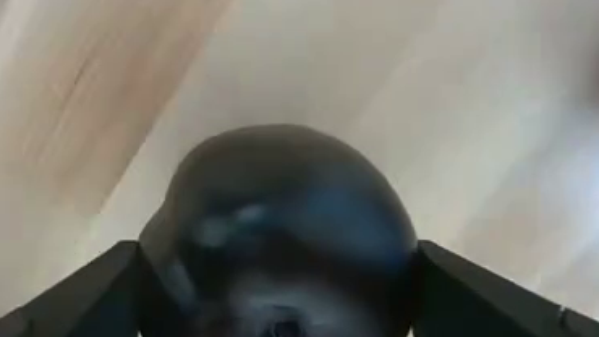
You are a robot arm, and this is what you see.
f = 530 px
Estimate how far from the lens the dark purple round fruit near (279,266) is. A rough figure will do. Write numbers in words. Three inches.
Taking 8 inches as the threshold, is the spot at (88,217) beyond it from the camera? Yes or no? No.
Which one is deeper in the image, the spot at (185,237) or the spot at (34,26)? The spot at (34,26).
